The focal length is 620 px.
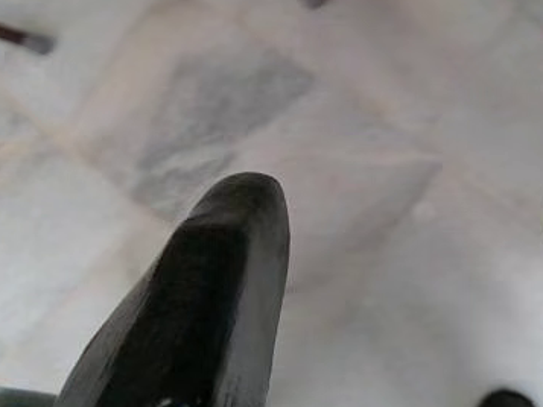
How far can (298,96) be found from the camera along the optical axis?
2.438 ft

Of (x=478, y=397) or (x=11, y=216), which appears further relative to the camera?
(x=11, y=216)

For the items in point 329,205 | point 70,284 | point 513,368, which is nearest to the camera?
point 513,368

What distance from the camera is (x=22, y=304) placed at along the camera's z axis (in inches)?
32.02

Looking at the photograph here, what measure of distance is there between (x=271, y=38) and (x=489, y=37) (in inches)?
10.66

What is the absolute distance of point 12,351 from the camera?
80.4cm

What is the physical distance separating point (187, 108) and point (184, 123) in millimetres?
21

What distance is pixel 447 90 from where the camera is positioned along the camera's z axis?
2.246 feet

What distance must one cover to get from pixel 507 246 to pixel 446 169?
10.6 centimetres

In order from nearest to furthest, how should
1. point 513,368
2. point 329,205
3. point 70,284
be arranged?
point 513,368 → point 329,205 → point 70,284

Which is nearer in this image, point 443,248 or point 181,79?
point 443,248

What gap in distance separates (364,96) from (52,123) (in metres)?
0.423

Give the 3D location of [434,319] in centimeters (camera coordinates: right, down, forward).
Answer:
(17.0, 12.1, 63.5)

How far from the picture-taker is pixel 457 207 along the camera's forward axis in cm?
65.0

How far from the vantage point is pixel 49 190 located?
83.4 cm

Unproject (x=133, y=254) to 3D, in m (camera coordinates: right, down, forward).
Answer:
(-0.163, 0.060, 0.772)

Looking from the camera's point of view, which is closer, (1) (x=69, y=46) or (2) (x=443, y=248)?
(2) (x=443, y=248)

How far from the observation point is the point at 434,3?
0.724 m

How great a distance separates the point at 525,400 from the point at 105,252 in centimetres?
50.6

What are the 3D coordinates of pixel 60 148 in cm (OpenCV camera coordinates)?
(-27.4, -7.4, 84.3)

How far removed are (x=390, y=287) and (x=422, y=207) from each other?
0.094 m

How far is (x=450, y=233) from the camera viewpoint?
647 mm

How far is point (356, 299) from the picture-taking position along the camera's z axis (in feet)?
2.185
